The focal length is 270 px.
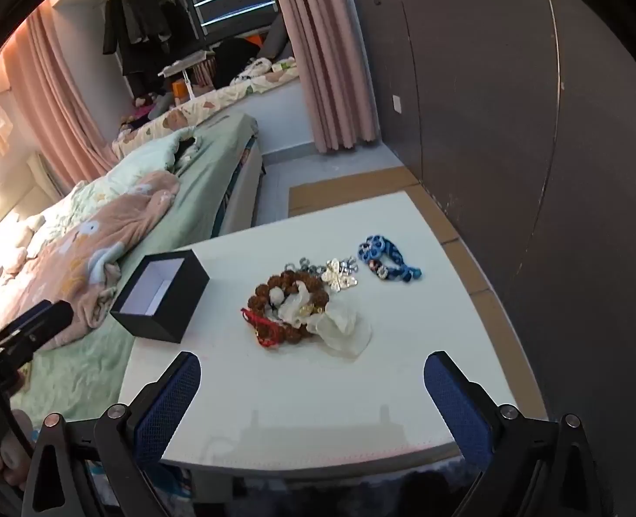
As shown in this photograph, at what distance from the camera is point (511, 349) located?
0.561 m

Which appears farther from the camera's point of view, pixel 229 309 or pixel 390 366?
pixel 229 309

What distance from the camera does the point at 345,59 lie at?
1236 mm

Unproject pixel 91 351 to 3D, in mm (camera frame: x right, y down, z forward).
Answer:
(-376, 146, 307)

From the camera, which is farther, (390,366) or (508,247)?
(508,247)

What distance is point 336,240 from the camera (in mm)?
362

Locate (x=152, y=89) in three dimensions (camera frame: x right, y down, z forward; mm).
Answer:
(-1374, -1478, 1626)

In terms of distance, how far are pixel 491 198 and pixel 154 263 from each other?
2.670ft

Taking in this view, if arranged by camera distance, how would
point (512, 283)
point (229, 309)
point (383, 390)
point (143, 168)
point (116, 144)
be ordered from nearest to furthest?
point (383, 390) < point (229, 309) < point (512, 283) < point (143, 168) < point (116, 144)

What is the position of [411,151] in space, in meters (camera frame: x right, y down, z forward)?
(0.462, -0.534, 1.208)

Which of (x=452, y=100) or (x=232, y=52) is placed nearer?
(x=452, y=100)

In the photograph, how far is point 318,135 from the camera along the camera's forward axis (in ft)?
5.001

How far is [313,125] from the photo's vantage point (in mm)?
1490

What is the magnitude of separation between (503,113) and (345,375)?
66.5 centimetres

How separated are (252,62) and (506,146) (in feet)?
6.129

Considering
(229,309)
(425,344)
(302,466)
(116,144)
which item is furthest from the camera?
(116,144)

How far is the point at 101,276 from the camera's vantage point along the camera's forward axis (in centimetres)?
39.8

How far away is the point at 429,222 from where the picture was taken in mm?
995

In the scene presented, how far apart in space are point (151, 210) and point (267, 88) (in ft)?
4.032

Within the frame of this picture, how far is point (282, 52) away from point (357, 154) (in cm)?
89.0

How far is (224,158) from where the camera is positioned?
90.7 centimetres

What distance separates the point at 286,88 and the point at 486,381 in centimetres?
175.1

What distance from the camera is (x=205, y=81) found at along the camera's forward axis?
1829 mm
